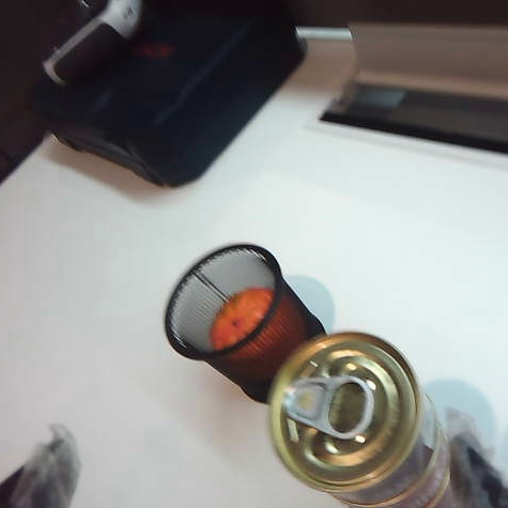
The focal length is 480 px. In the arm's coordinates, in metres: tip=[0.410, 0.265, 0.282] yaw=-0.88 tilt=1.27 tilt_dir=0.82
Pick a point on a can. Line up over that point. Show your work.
Can: pixel (356, 430)
Going straight down, the gripper lands: below the image
Gap right in the image ≈ -0.003 m
Gap up in the image ≈ 0.027 m
Image right, in the arm's axes = (cos(yaw), sin(yaw)) = (cos(-0.88), sin(-0.88)) = (0.637, -0.771)
Image up, in the arm's axes = (-sin(yaw), cos(yaw)) = (0.771, 0.637)
Move = gap right * image right + gap up * image up = -0.003 * (0.637, -0.771) + 0.027 * (0.771, 0.637) = (0.019, 0.020) m
Goal = tip + move = (0.410, 0.265) + (0.019, 0.020) = (0.429, 0.285) m
Length of the move = sqrt(0.019^2 + 0.020^2) = 0.028 m
Lined up already (within 0.02 m)? 0.028 >= 0.02, so no
